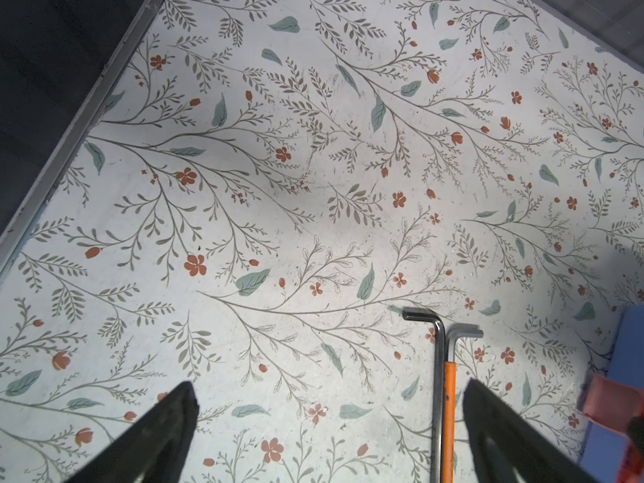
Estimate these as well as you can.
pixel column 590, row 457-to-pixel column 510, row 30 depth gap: 6.7 cm
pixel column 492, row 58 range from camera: 33.7 cm
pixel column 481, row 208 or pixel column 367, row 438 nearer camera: pixel column 367, row 438
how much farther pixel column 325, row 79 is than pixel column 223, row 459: 6.2 cm
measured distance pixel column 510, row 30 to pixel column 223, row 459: 55.3 cm
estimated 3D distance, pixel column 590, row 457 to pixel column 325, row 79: 47.2 cm
